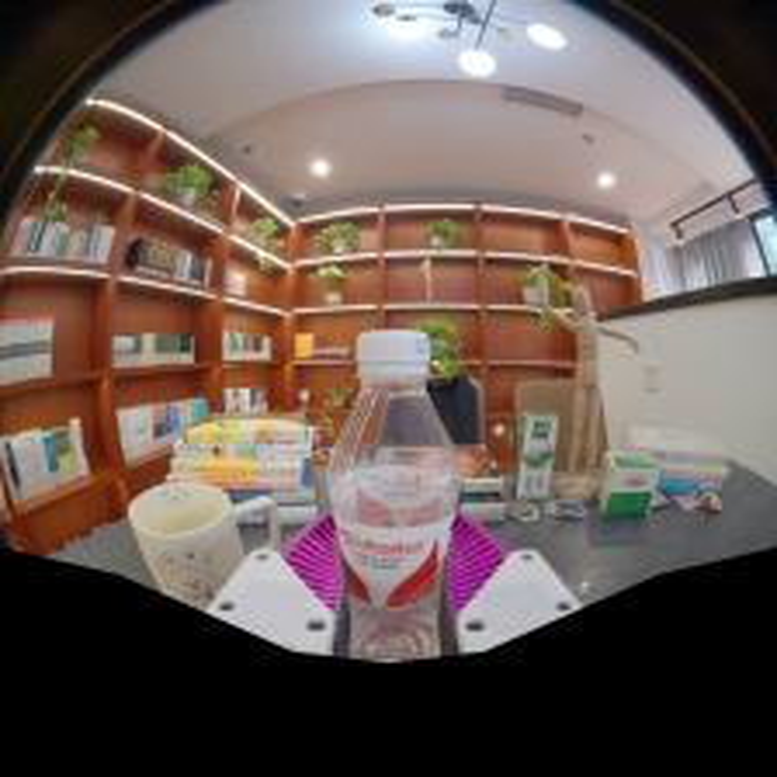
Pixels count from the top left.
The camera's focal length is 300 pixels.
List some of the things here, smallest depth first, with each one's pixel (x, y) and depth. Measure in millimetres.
white mug: [189, 539]; 136 mm
green white box: [629, 480]; 297 mm
wooden mannequin figure: [587, 411]; 385 mm
green white box: [535, 449]; 405 mm
book: [480, 473]; 421 mm
office chair: [556, 397]; 972 mm
green potted plant: [189, 185]; 1060 mm
green potted plant: [261, 230]; 1948 mm
green potted plant: [560, 289]; 1978 mm
green potted plant: [445, 234]; 2170 mm
green potted plant: [445, 348]; 2205 mm
green potted plant: [341, 237]; 2281 mm
green potted plant: [331, 275]; 2341 mm
green potted plant: [338, 397]; 2511 mm

